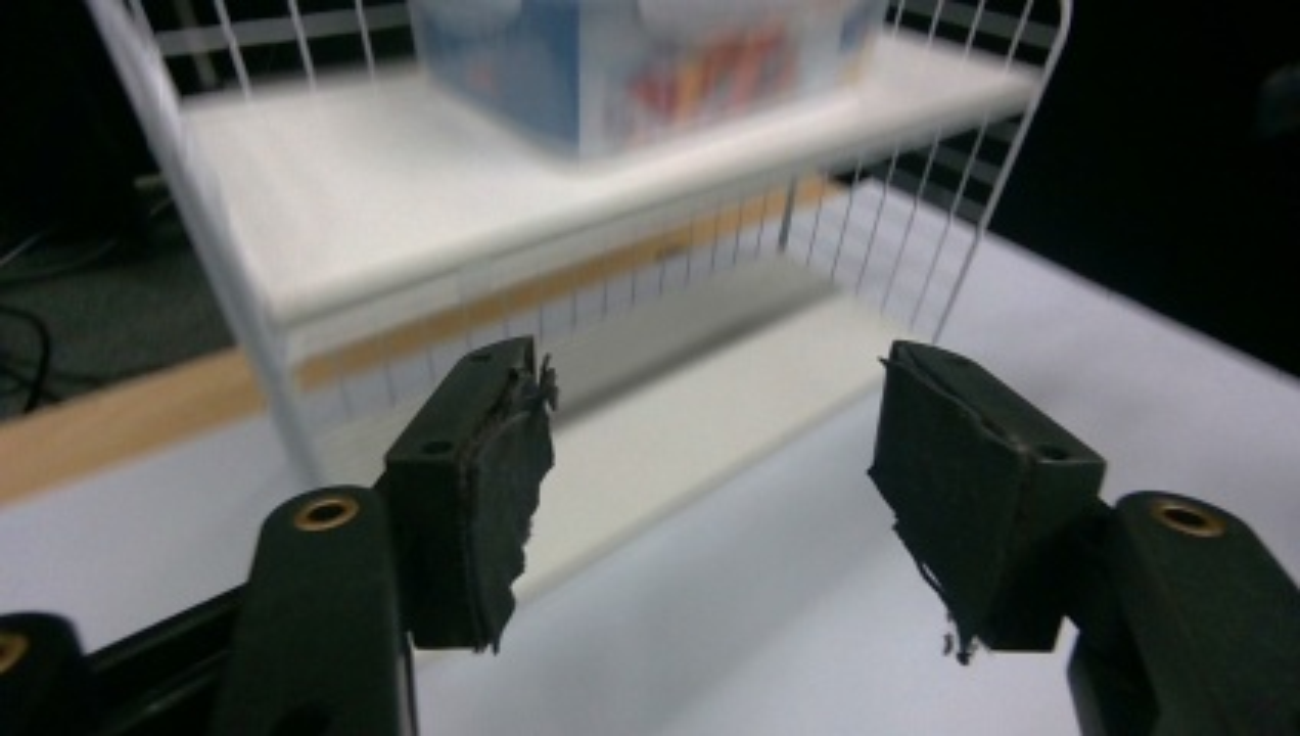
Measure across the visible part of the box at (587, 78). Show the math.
True size ≈ 18.1 cm
Edges: (436, 78), (850, 78)
Size in pixels = 850 − 436 = 414 px
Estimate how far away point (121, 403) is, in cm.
41.6
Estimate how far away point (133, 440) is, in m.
0.393
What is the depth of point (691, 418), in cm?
40.4
